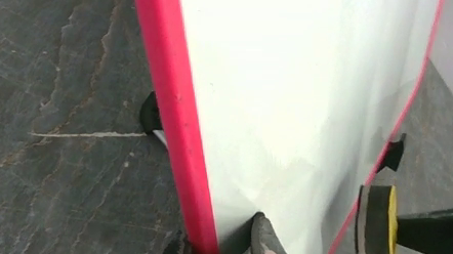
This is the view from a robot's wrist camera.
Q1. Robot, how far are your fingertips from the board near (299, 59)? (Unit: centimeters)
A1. ~6cm

